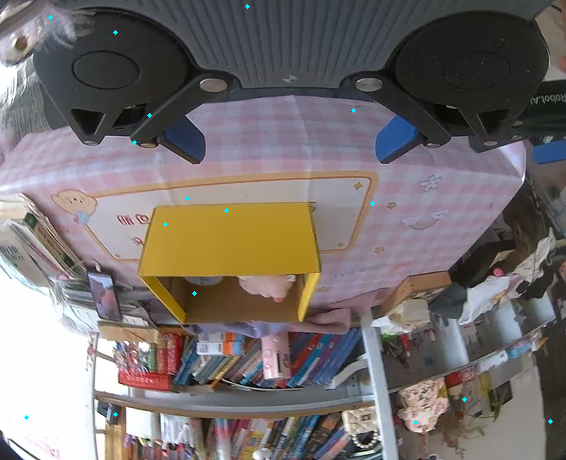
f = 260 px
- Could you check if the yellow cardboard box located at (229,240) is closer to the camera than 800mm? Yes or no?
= yes
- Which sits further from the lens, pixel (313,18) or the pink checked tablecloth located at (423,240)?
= pink checked tablecloth located at (423,240)
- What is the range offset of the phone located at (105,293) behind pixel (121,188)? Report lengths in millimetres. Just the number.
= 177
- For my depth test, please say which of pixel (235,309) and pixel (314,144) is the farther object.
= pixel (235,309)
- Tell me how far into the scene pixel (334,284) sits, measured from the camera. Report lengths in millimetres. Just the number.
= 647
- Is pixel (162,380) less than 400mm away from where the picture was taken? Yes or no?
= no
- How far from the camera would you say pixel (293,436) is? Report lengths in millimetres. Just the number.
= 626
